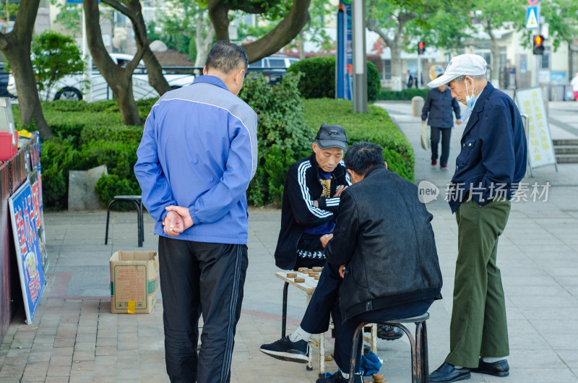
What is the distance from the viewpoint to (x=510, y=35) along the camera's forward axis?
178 ft

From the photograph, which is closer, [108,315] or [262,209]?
[108,315]

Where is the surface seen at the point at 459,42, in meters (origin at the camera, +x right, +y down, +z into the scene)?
(10.46, -9.13, 46.53)

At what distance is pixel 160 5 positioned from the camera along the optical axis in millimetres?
46219

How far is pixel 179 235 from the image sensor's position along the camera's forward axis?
384 centimetres

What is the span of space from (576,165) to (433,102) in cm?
318

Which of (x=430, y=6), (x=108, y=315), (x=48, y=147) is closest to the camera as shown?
(x=108, y=315)

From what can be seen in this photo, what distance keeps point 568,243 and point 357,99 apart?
704 cm

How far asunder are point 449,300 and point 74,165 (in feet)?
19.9

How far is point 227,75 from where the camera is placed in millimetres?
3893

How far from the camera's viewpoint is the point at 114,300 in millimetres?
5938

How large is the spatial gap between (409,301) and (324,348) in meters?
1.24

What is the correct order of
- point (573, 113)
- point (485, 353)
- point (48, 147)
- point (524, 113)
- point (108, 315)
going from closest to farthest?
point (485, 353) < point (108, 315) < point (48, 147) < point (524, 113) < point (573, 113)

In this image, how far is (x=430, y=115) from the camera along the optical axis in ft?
45.4

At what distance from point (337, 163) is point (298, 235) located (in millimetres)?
558

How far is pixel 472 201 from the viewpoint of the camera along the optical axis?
460 cm

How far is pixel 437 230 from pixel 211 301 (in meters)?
5.94

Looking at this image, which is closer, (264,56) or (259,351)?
(259,351)

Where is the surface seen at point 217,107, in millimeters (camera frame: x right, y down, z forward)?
(-352, -417, 3744)

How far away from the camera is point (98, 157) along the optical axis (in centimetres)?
1053

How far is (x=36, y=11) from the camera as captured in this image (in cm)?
1259

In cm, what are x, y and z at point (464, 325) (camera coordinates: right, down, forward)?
(108, 82, 462)

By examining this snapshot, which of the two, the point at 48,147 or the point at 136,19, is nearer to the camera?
the point at 48,147
